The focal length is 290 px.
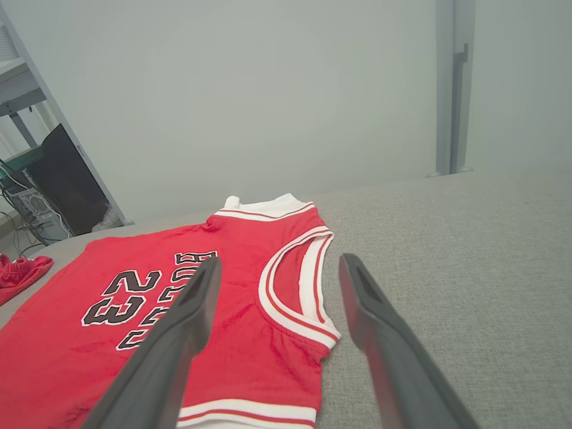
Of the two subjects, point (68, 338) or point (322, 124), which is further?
point (322, 124)

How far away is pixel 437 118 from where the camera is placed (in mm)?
662

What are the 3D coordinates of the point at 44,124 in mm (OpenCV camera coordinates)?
(-1125, -418, 1296)

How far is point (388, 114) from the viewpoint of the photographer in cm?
67.1

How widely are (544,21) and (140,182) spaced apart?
1.016 meters

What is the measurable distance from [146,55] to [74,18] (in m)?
0.187

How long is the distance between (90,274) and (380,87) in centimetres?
65.3

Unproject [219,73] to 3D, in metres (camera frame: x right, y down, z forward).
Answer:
(-0.155, -0.327, 0.671)

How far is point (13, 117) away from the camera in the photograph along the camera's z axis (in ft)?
3.892

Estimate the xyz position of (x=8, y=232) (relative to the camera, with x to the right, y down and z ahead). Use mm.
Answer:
(-1470, 94, 1463)

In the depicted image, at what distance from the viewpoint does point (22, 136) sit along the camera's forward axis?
1.292m

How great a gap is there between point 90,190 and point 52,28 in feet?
2.646

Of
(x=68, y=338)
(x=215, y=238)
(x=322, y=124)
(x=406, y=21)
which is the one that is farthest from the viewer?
(x=322, y=124)

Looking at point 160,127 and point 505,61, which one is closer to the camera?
point 505,61

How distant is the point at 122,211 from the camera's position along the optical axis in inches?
36.16

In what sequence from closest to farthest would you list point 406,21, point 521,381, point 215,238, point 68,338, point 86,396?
1. point 521,381
2. point 86,396
3. point 68,338
4. point 215,238
5. point 406,21

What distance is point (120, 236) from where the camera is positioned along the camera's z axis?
1.751 feet

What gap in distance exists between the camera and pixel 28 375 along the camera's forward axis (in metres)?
0.274

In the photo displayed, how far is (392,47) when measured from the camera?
0.606 m

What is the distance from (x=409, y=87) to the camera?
639mm

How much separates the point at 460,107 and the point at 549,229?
0.445 m

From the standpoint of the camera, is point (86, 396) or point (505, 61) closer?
point (86, 396)

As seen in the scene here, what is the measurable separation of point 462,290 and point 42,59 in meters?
1.001
